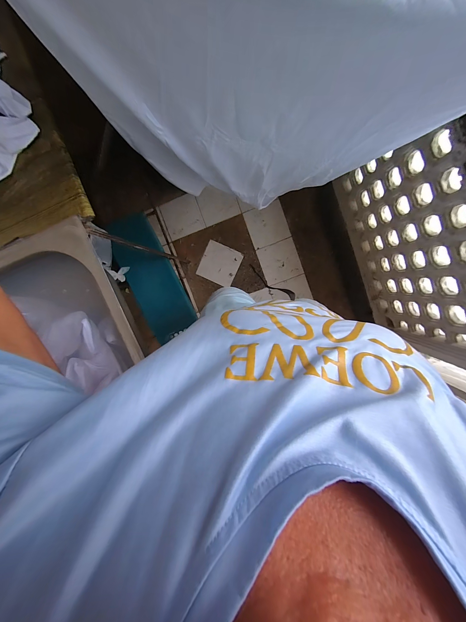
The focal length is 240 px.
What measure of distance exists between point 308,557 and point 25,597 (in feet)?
0.413

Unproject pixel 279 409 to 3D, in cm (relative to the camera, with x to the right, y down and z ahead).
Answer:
(3.0, 6.3, 15.2)

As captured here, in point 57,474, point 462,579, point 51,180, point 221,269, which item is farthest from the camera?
point 221,269

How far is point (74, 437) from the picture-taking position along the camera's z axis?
143 mm

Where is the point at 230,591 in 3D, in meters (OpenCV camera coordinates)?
(-0.001, 0.117, 0.099)

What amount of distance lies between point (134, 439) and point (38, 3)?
41.1 centimetres

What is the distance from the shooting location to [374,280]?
3.441 ft

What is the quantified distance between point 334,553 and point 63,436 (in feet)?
0.510

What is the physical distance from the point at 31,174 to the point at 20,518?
546 millimetres

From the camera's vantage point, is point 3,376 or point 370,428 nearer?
point 370,428

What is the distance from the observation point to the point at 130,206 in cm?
132.7

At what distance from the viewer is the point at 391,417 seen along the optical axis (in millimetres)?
145

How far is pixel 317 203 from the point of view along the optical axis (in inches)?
44.20

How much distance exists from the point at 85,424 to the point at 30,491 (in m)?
0.036

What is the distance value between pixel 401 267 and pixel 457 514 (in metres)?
0.939

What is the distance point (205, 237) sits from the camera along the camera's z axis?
4.113 feet

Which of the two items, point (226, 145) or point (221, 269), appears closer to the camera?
point (226, 145)

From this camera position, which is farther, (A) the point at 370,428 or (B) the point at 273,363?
(B) the point at 273,363

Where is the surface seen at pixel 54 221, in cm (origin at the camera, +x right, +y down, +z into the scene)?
(-33.4, -16.7, 44.2)

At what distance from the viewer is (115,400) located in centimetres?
16.3

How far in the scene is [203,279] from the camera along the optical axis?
1.288 meters

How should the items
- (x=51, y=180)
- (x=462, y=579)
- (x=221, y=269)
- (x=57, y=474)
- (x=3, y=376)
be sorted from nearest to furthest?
(x=462, y=579) → (x=57, y=474) → (x=3, y=376) → (x=51, y=180) → (x=221, y=269)

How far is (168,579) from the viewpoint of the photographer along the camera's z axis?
0.346 ft
